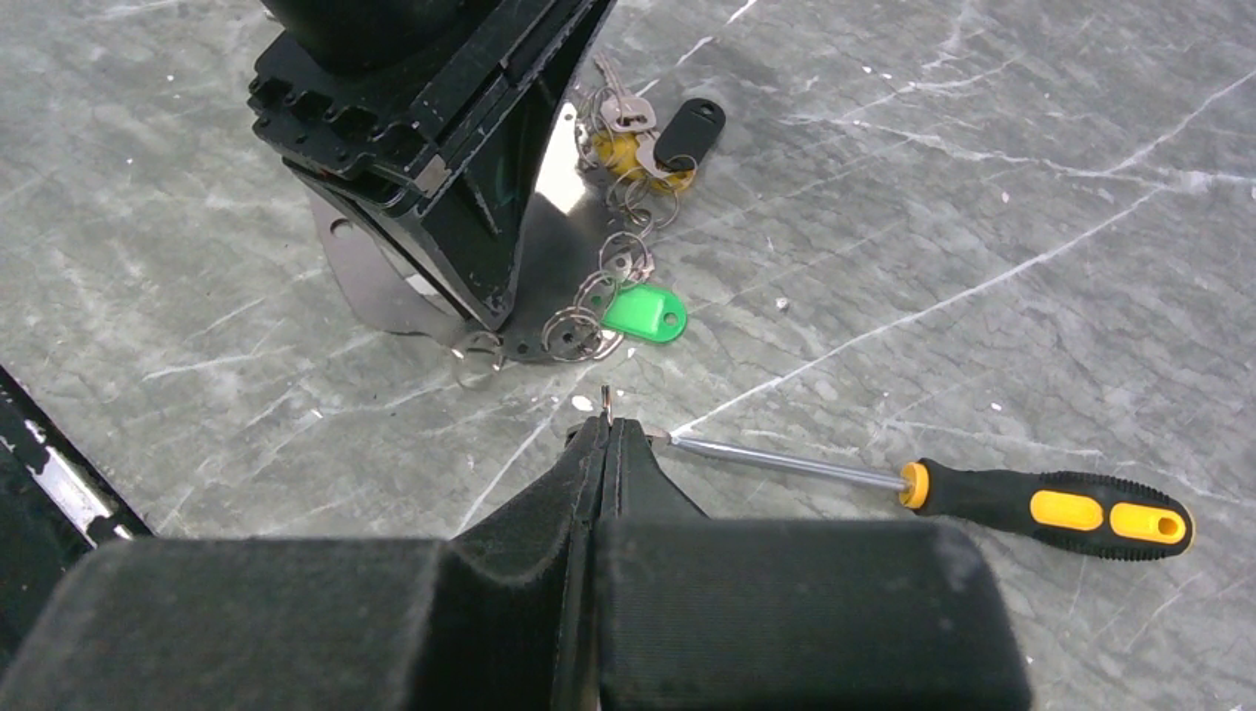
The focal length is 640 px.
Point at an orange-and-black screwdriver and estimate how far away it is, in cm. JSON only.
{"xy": [1092, 514], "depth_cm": 22.5}
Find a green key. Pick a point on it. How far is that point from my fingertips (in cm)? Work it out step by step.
Where the fingertips would meet: at (614, 433), depth ≈ 14.9 cm
Green key: at (647, 314), depth ≈ 25.7 cm
Ahead = object depth - fingertip depth = 25.7 - 14.9 = 10.8 cm
Right of the fingertips ≈ 0.9 cm
Down from the fingertips ≈ -3.4 cm
Distance = √(ahead² + right² + down²) = √(10.8² + 0.9² + (-3.4)²) = 11.4 cm
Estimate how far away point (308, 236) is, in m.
0.26
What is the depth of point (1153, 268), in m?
0.30
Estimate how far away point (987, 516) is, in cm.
23.5
